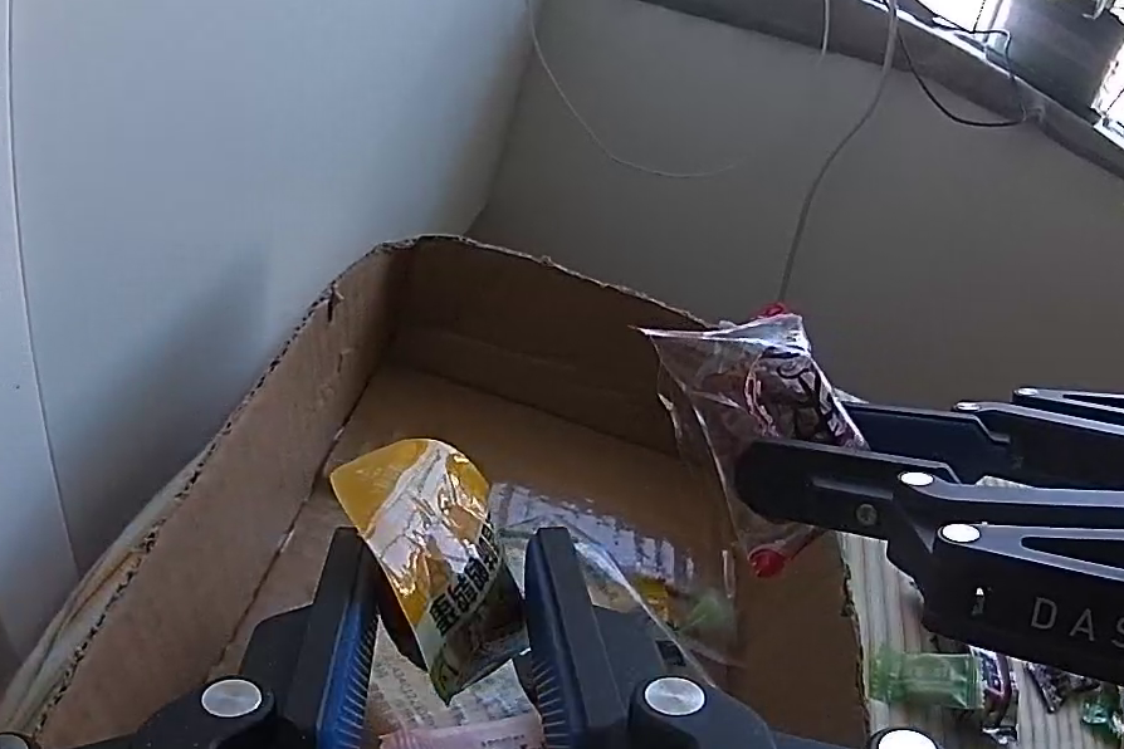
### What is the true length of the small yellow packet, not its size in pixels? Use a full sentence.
From one end to the other, the small yellow packet is roughly 1.6 in.

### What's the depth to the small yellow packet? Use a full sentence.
The camera sees the small yellow packet at a depth of 4.6 in.

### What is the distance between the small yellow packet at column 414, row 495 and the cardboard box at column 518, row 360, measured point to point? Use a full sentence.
The actual distance between the small yellow packet at column 414, row 495 and the cardboard box at column 518, row 360 is close to 7.7 in.

